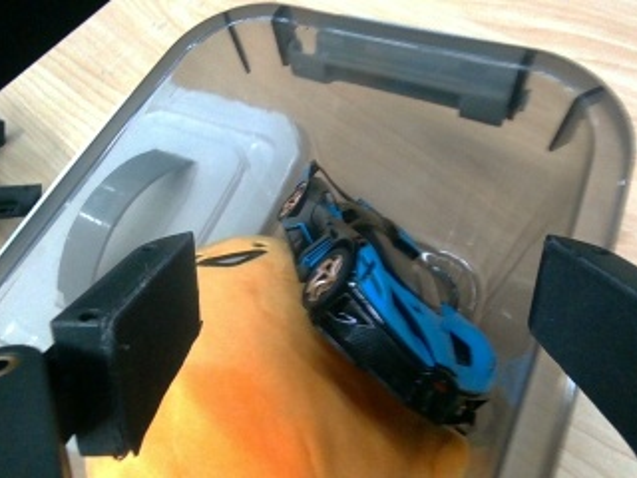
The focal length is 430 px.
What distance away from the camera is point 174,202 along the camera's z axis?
0.300 m

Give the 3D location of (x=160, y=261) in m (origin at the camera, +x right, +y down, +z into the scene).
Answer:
(-0.029, 0.004, 0.080)

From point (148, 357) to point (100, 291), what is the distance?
0.014 meters

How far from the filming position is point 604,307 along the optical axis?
0.074 m

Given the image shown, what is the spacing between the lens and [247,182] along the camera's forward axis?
0.295 metres

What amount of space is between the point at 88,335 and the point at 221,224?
0.742ft

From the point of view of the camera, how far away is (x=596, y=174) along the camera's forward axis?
114 mm

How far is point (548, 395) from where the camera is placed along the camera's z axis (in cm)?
9.2

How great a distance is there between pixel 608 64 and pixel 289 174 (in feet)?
0.729

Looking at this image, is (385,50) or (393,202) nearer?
(385,50)

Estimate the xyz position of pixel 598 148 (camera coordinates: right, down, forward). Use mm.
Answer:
(77, -25, 117)

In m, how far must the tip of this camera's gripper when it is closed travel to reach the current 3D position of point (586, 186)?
0.065

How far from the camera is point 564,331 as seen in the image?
0.084 meters

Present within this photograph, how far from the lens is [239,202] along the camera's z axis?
289 mm

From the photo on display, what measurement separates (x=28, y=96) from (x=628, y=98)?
1.538ft

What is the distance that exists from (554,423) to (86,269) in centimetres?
24.3

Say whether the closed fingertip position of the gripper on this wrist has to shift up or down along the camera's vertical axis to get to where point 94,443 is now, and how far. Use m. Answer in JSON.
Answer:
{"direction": "down", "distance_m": 0.025}

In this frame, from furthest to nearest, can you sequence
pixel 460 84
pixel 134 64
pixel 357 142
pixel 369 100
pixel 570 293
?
1. pixel 134 64
2. pixel 357 142
3. pixel 369 100
4. pixel 460 84
5. pixel 570 293

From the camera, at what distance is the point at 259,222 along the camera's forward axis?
279 millimetres

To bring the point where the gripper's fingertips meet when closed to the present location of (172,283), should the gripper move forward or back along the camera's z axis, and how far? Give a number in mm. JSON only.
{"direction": "back", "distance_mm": 30}

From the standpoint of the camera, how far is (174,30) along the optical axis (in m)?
0.384

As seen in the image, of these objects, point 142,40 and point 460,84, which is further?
point 142,40

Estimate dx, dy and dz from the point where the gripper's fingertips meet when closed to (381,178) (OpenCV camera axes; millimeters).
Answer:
(30, -45, 165)

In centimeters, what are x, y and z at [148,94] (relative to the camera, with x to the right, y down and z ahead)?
(-6.6, -5.6, 16.6)

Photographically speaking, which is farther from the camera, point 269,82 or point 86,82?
point 86,82

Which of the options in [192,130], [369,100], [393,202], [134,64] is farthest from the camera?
[134,64]

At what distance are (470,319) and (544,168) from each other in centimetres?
10.6
